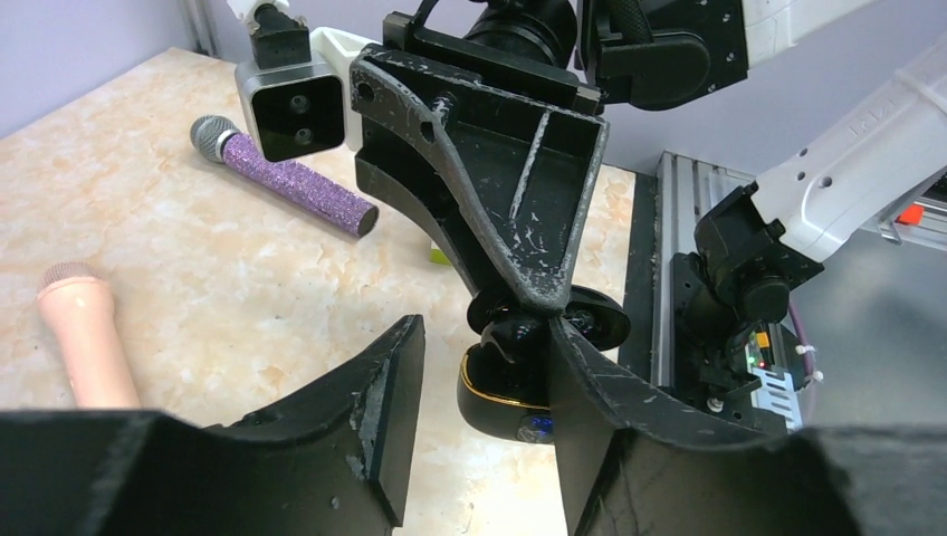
Q: Left or right: which way must the jaws travel to line up with the peach-coloured handle at (77, 306)?
A: Going by the photo, left.
Q: Does reaching the purple glittery stick at (284, 178) mean moving the hand left or right?
A: Left, no doubt.
